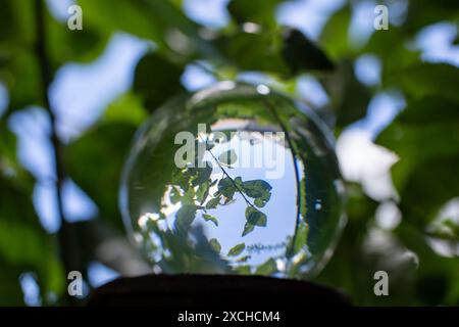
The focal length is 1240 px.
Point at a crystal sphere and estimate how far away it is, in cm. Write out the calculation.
Position in the image: (233, 186)
Opposite edges: (122, 178), (343, 192)
Span in the image = sqrt((343 - 122)**2 + (192 - 178)**2) = 221 px
Real span ~ 8.4 cm
Depth = focal length * real span / span in the image = 1240 * 8.4 / 221 = 47.1 cm
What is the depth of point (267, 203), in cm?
45.5
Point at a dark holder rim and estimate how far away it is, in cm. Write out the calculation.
Position in the image: (214, 291)
Opposite edges: (94, 291), (347, 297)
Span in the image = sqrt((347 - 94)**2 + (297 - 291)**2) = 253 px
Real span ~ 8.4 cm
Depth = focal length * real span / span in the image = 1240 * 8.4 / 253 = 41.2 cm
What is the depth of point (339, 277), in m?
0.611
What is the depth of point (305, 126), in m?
0.495
